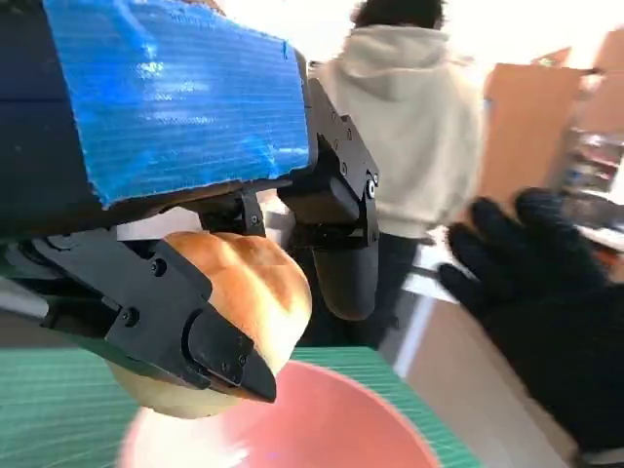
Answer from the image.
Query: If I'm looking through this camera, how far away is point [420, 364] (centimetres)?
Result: 214.1 cm
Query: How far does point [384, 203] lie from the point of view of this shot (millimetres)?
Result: 839 mm
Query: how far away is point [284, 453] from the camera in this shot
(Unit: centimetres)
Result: 31.0 cm
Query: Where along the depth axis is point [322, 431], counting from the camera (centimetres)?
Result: 31.7 cm
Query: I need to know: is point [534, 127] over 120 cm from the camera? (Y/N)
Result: Y
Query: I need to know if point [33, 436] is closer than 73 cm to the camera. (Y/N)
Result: Y
